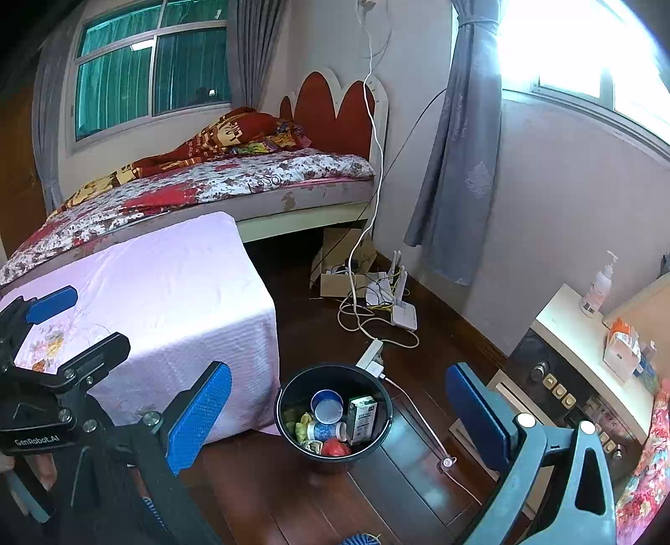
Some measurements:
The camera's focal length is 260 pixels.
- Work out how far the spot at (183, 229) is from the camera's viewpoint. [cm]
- 69.5 cm, roughly.
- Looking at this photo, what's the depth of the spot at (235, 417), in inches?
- Around 21.7 in.
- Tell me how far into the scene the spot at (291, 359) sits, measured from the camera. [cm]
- The spot at (291, 359) sits about 87.8 cm away.
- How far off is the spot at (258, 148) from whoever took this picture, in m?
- The camera is 1.414 m from the spot at (258, 148).
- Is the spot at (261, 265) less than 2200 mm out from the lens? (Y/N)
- Y
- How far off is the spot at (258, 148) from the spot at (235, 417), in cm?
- Roughly 151.1 cm in a straight line.
